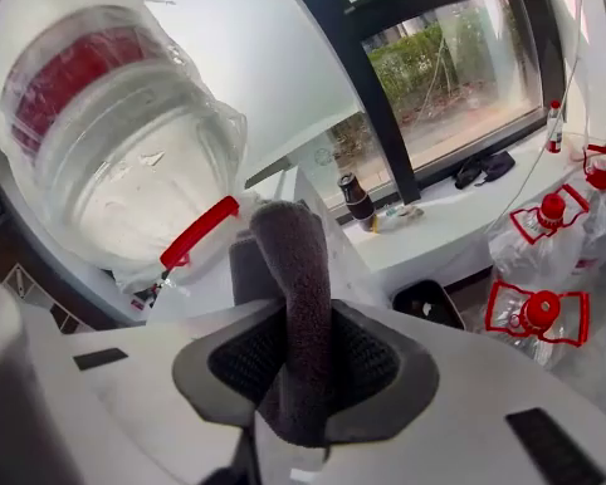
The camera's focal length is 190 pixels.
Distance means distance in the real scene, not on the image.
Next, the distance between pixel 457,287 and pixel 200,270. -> 934mm
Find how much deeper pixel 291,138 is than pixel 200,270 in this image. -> 416mm
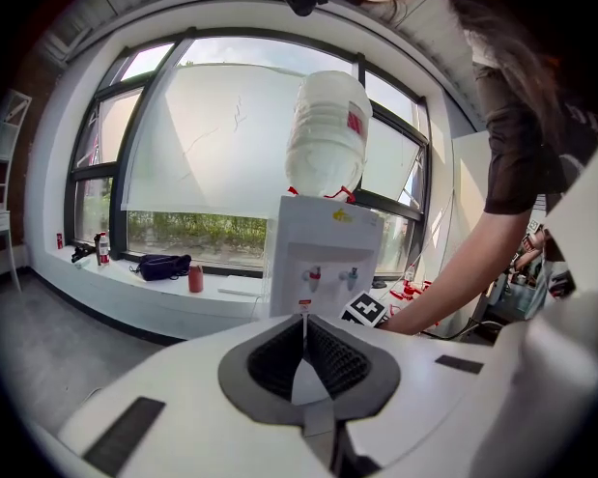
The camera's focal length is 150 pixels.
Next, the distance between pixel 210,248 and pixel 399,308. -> 1196mm
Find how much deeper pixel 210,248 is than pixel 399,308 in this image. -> 351mm
